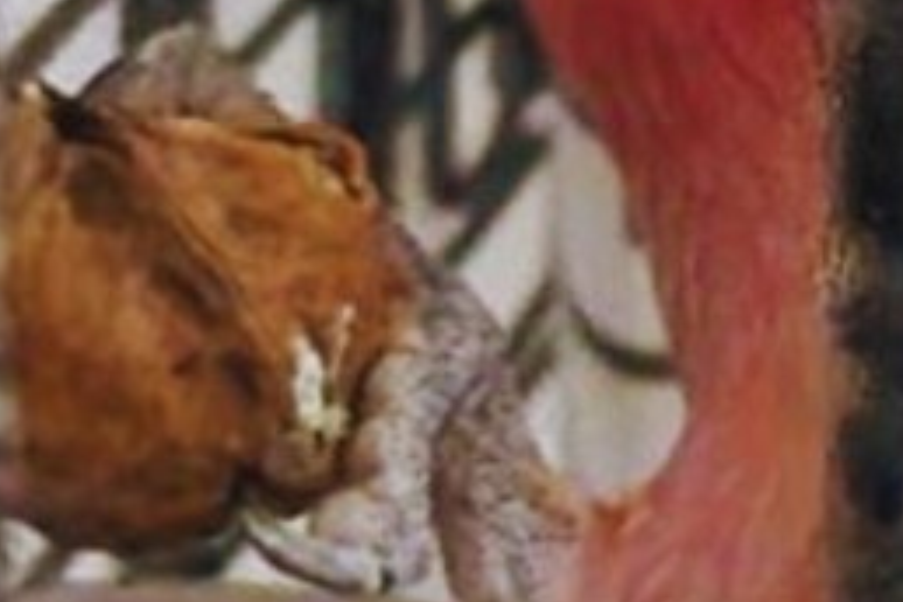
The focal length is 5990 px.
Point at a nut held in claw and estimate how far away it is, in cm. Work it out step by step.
Location: (187, 299)
Edges: (173, 547), (197, 36)
Apparent size = sqrt((197 - 173)^2 + (547 - 36)^2) = 512 px
Physical size ≈ 3.7 cm
Depth = focal length * physical size / apparent size = 5990 * 3.7 / 512 = 43.3 cm
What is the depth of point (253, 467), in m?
0.446
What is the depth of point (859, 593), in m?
0.304
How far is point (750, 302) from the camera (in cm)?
45.7
